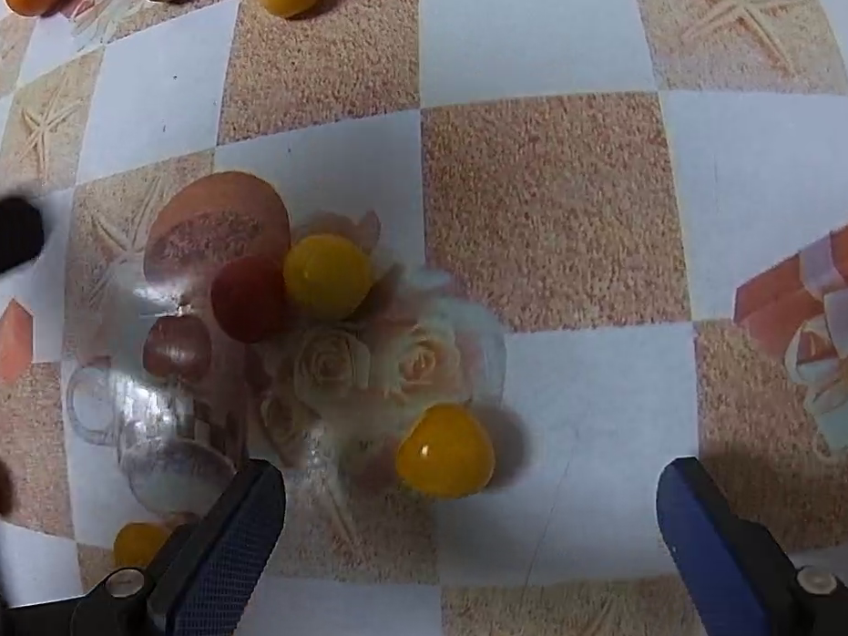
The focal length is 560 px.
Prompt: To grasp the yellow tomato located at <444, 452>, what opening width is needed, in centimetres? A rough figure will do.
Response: 2 centimetres

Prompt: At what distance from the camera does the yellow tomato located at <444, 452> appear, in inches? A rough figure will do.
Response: Around 5 inches.

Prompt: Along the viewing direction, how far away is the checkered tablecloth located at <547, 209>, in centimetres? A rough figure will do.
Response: That's 14 centimetres.

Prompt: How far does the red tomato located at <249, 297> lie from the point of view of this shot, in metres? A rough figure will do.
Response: 0.13 metres, roughly.

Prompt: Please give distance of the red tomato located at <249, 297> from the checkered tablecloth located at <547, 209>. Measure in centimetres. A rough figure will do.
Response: It comes to 8 centimetres.

